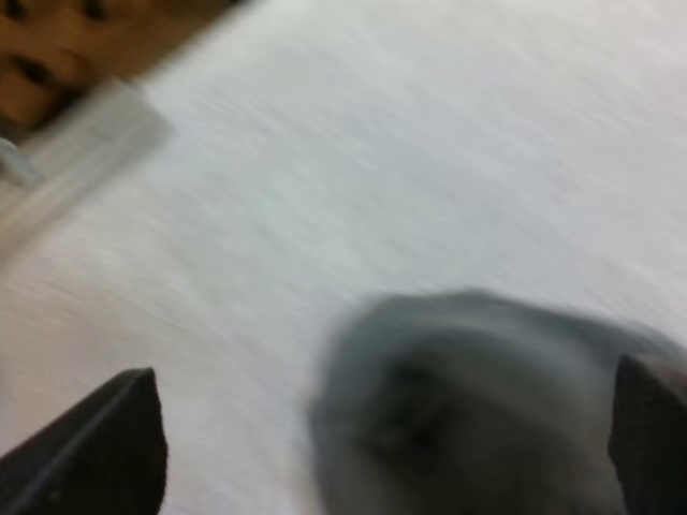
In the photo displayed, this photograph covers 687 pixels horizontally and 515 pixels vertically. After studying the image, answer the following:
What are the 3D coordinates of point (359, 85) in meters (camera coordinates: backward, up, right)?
(-0.529, 0.147, 0.006)

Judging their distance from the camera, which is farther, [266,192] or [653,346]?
[266,192]

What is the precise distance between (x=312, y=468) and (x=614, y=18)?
0.388 metres

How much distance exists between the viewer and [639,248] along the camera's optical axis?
398 mm

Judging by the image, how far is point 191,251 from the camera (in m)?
0.489

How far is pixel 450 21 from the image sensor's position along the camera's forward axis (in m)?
0.536

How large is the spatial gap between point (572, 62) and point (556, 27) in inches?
1.58

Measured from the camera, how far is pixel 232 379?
0.427 m

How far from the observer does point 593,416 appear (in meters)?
0.358

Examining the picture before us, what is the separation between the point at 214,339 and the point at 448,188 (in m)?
0.192

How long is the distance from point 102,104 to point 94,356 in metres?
0.244

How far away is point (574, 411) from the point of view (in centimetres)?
36.2

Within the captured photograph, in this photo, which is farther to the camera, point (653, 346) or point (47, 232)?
point (47, 232)

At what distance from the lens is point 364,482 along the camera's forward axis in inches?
14.68

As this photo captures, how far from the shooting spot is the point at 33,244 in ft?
1.760

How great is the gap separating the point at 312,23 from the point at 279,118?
10.9 centimetres

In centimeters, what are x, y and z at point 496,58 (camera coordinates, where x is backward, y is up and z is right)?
(-50.3, 16.0, 11.1)

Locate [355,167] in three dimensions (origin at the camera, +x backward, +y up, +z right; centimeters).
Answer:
(-48.8, 7.5, 0.3)

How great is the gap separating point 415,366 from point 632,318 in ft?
0.420

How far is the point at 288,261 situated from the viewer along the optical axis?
46.2cm
